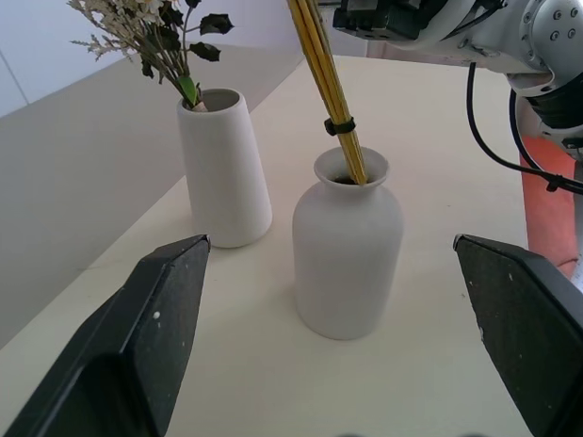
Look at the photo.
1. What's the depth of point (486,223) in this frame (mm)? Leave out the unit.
381
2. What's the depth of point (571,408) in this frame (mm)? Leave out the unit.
61
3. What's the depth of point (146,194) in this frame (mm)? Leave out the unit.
448
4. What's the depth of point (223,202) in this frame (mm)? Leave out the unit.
341
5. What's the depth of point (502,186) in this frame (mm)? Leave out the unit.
424
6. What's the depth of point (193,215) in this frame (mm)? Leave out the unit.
372
